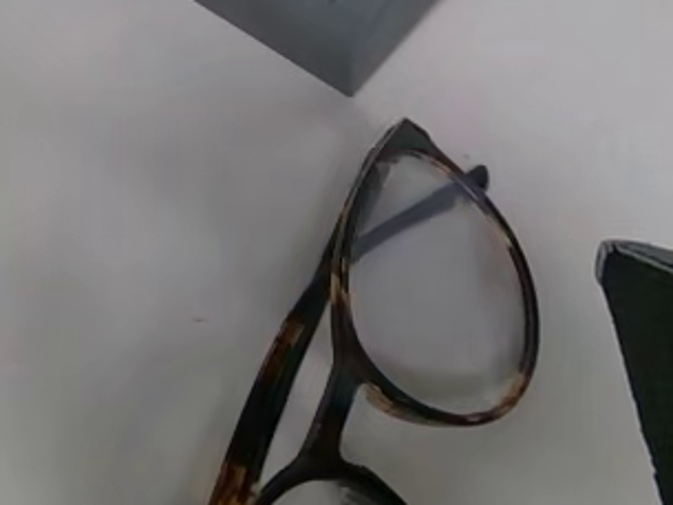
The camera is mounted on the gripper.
Estimate the distance from the camera to the surface at (398, 461). Answer: 158 millimetres
Farther one, the surface at (510, 312) or the surface at (186, 479)? Answer: the surface at (510, 312)
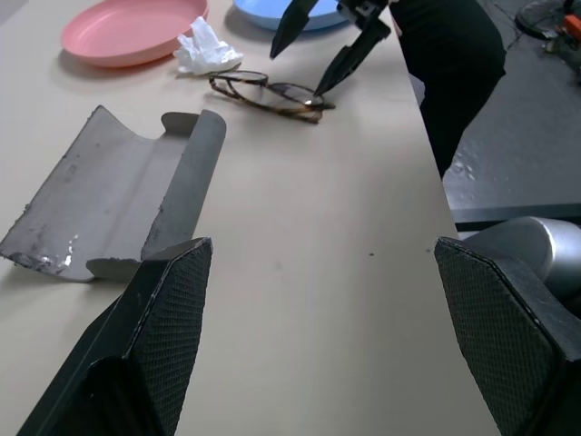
Estimate the distance from the camera to the surface at (507, 294). Answer: 68 millimetres
Farther one, the surface at (291, 195) or the surface at (376, 388)? Answer: the surface at (291, 195)
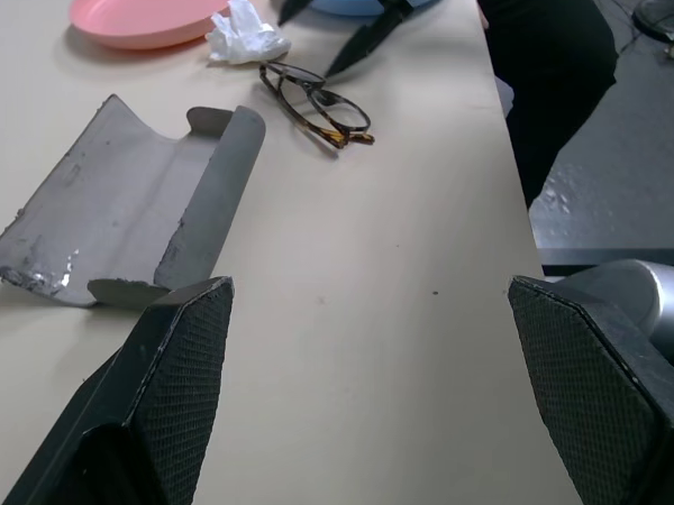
Estimate the distance from the camera to the surface at (120, 248). Answer: 260 millimetres
Farther one, the surface at (70, 52) or the surface at (406, 250)? Answer: the surface at (70, 52)
